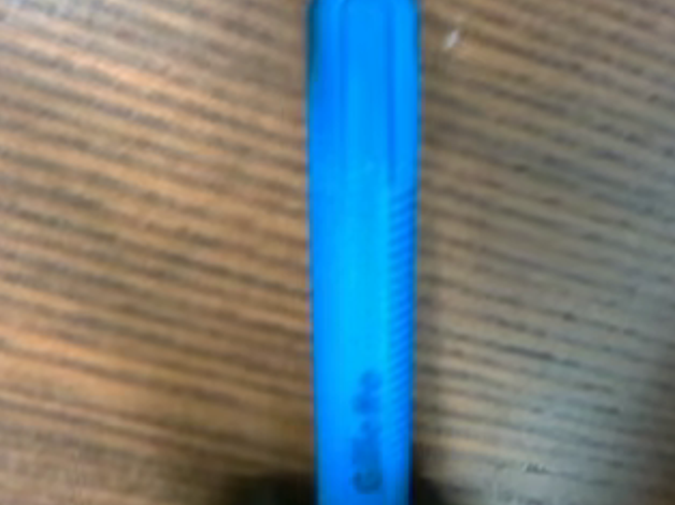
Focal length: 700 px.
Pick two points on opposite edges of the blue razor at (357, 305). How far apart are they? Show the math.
Actual size ≈ 1.1 cm
Edge pixels: (312, 305), (413, 305)
Size in pixels = 413 - 312 = 101 px
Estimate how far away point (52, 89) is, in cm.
7.3
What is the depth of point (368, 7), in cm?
6.2
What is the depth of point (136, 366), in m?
0.088
